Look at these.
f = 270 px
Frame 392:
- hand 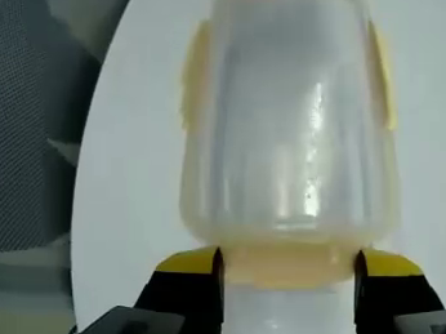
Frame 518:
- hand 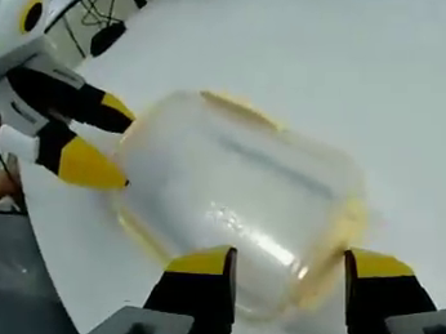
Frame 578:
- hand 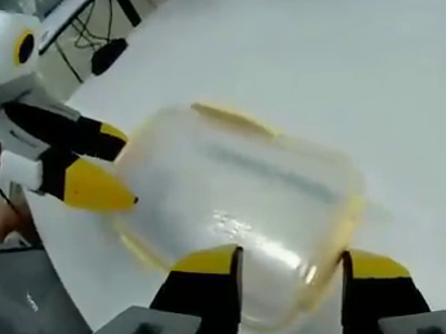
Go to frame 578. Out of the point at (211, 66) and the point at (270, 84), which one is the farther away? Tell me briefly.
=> Probably the point at (211, 66).
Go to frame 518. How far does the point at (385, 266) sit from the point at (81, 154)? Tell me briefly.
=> Close to 17.4 centimeters.
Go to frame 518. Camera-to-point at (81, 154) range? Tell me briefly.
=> Approximately 16.1 centimeters.
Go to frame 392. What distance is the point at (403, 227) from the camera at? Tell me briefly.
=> Depth: 19.1 centimeters.
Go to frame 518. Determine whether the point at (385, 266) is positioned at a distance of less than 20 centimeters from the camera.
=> Yes.
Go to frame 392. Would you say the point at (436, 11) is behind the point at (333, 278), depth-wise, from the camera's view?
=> Yes.
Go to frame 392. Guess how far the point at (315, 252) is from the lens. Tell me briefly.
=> Looks like 11.7 centimeters.
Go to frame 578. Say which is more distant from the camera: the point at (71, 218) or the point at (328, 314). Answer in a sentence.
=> The point at (71, 218) is further away.
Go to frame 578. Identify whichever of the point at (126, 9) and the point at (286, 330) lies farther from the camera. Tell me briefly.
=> The point at (126, 9).
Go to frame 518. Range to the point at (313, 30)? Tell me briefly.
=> About 30.6 centimeters.
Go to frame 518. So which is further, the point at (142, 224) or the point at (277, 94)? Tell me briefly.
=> Looks like the point at (277, 94).
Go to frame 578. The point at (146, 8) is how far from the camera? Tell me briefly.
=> 285.4 centimeters or so.
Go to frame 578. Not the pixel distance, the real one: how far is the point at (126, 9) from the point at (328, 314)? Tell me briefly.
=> ~90.9 centimeters
